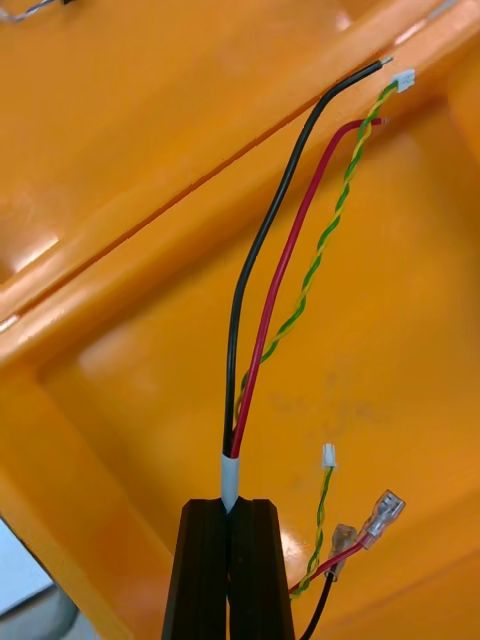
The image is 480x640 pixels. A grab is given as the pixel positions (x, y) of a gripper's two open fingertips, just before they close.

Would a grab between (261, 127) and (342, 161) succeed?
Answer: Yes

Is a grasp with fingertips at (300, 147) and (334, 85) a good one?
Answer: No

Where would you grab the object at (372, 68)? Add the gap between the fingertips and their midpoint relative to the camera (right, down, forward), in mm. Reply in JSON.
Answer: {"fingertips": [[291, 96], [343, 137]], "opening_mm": 27, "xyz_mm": [35, -83, 161]}

